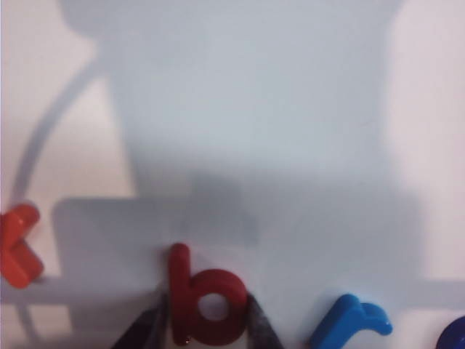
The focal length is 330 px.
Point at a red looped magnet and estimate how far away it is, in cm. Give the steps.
Location: (22, 265)
Edges: (20, 204), (22, 287)
Size in the image = sqrt((22 - 20)^2 + (287 - 204)^2) = 83 px
True size: about 2.4 cm
Distance = focal length * true size / size in the image = 330 * 2.4 / 83 = 9.5 cm
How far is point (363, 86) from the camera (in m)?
0.081
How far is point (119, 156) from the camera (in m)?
0.087
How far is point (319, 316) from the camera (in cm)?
10.4
